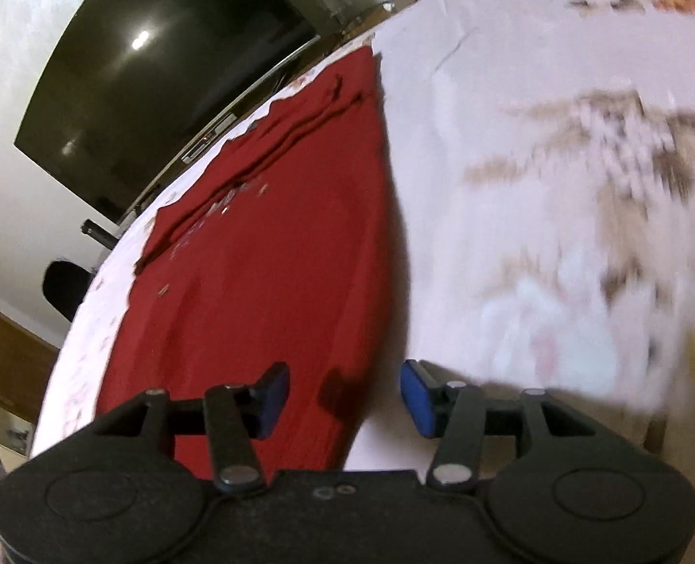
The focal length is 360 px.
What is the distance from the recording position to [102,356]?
0.48 meters

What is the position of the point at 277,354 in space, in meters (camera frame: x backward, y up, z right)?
(-0.212, -0.044, -0.042)

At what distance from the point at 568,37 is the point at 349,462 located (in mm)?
362

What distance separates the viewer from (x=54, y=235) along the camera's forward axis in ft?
5.83

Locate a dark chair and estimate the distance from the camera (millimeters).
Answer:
(68, 287), 2003 millimeters

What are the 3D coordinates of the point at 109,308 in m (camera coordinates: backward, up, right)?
(-0.573, -0.048, -0.450)

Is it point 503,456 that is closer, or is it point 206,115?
point 503,456

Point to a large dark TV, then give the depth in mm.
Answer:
[162,83], 961 mm

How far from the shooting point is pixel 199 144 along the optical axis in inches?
45.92

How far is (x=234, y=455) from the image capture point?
63mm

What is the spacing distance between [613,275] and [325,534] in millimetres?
146

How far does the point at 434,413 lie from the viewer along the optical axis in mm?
96

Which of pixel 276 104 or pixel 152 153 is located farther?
pixel 152 153

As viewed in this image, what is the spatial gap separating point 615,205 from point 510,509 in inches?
6.12

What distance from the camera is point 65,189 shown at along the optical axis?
1.53 m

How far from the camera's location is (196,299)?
328 millimetres

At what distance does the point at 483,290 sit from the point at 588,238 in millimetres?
58

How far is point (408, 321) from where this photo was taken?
0.574 feet

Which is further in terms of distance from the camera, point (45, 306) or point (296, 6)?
point (45, 306)
